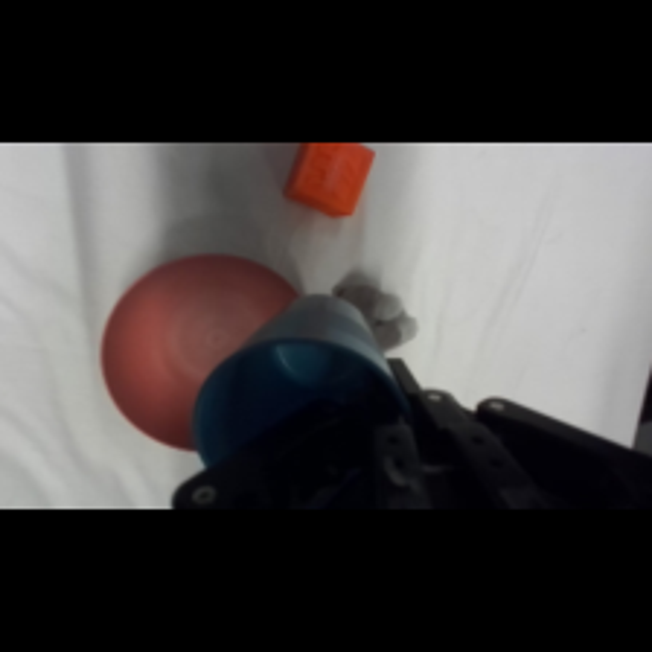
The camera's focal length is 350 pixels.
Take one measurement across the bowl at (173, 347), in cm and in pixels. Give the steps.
Real size ≈ 16.0 cm
Edge pixels: (127, 418), (236, 256)
Apparent size = √((236 - 127)² + (418 - 256)²) = 195 px
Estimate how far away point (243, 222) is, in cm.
33.1
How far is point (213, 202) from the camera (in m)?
0.32
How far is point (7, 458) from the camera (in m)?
0.33
